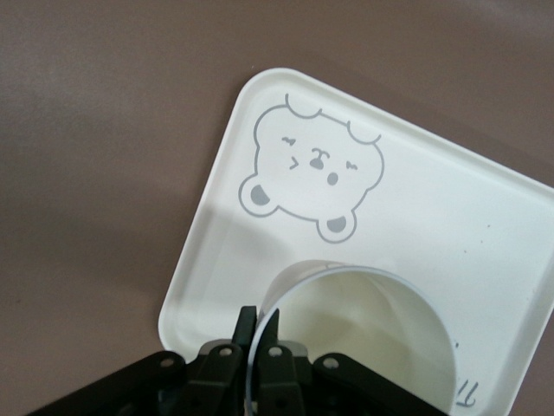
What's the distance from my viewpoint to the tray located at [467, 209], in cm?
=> Close to 27 centimeters.
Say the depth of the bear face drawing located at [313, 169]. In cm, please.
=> Roughly 25 centimeters.
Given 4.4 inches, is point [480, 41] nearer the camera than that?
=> no
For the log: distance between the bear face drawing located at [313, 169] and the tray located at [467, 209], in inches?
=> Just about 5 inches.
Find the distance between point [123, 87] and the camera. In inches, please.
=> I'd say 9 inches.
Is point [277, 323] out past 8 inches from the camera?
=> no
